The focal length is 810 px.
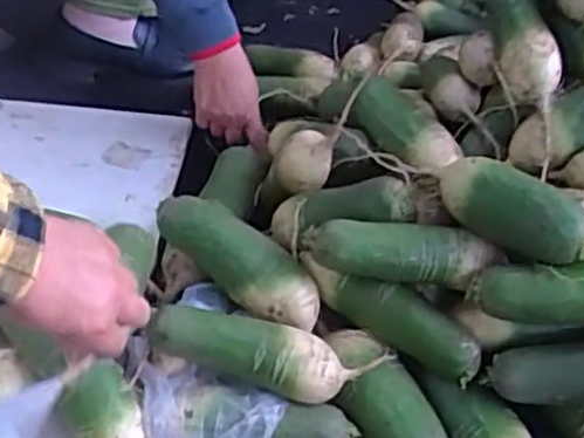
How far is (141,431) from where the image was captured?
26.68 inches

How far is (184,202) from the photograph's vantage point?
2.679ft

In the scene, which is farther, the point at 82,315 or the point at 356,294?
the point at 356,294

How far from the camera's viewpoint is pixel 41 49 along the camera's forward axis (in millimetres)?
1195

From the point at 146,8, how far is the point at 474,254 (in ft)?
2.05

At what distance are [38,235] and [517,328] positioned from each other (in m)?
0.45

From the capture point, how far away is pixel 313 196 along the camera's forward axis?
2.692 ft

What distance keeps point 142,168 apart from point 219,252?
0.28 m

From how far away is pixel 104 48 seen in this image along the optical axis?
1.16 metres

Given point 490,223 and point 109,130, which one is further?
point 109,130

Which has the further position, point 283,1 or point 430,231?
point 283,1

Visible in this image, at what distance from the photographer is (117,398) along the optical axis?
664mm

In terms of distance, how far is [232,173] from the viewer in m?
0.97

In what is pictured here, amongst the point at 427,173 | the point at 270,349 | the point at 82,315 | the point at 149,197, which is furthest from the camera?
the point at 149,197

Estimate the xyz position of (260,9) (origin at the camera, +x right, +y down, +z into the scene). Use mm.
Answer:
(-53, -350, 1356)

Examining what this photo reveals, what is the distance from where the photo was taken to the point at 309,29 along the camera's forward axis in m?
1.30

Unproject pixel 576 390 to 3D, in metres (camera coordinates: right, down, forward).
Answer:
(0.246, 0.148, 0.690)

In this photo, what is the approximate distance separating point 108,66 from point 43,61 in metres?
0.10

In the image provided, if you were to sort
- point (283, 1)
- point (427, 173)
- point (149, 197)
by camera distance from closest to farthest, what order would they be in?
point (427, 173) < point (149, 197) < point (283, 1)

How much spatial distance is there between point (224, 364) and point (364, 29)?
0.76 metres

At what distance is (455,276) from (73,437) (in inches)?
14.03

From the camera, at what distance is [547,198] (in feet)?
2.23

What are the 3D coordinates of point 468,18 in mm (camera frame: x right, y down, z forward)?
(279, -317, 1266)
